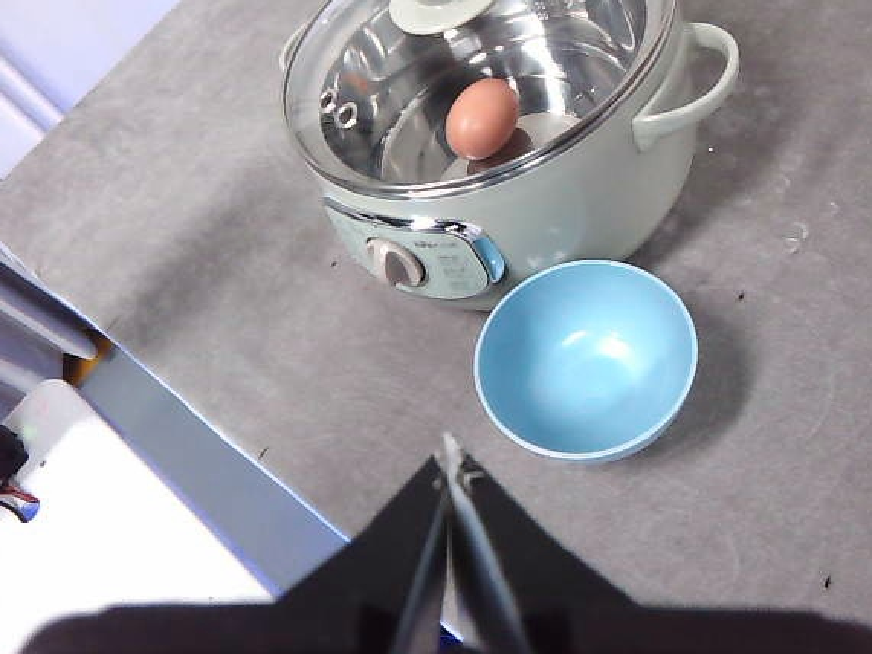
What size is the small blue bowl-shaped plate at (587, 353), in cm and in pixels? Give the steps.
True size ≈ 12.1 cm
Edges: (477, 346), (694, 373)
Size in pixels = √((694 − 477)² + (373 − 346)²) = 219 px
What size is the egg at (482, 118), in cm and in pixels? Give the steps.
True size ≈ 5.2 cm
Edges: (453, 148), (511, 90)
Size in pixels = √((511 − 453)² + (148 − 90)²) = 82 px
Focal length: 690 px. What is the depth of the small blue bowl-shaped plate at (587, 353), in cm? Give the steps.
Depth = focal length × true size ÷ size in pixels = 690 × 12.1 ÷ 219 = 38.1 cm
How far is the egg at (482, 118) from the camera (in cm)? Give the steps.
Depth = focal length × true size ÷ size in pixels = 690 × 5.2 ÷ 82 = 43.8 cm
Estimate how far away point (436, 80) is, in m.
0.483
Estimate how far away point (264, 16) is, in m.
0.758
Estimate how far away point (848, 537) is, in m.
0.337
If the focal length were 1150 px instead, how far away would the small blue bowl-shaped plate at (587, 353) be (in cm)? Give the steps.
Depth = focal length × true size ÷ size in pixels = 1150 × 12.1 ÷ 219 = 63.5 cm
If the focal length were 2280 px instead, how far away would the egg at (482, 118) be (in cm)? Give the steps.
Depth = focal length × true size ÷ size in pixels = 2280 × 5.2 ÷ 82 = 144.6 cm
